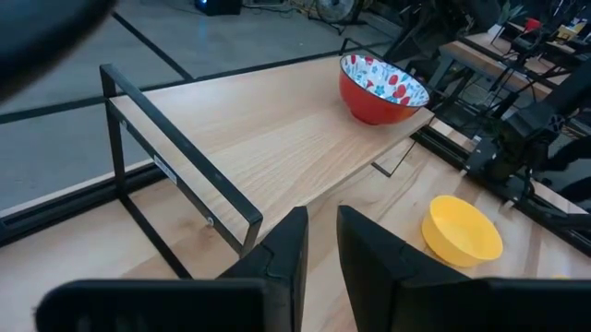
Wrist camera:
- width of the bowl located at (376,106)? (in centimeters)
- 9.8 cm wide.
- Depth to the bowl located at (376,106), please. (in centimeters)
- Roughly 34.9 cm.
